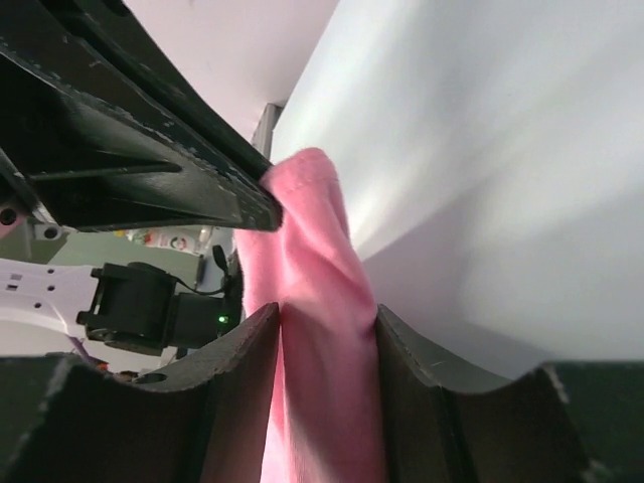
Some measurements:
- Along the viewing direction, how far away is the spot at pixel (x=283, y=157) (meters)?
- 0.443 meters
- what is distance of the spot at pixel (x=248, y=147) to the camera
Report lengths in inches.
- 5.6 inches
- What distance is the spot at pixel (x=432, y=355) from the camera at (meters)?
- 0.094 meters
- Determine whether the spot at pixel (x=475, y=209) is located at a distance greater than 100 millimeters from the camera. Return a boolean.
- True
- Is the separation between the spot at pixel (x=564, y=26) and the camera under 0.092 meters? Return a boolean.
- False
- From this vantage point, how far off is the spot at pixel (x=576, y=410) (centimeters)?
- 3.3 centimeters
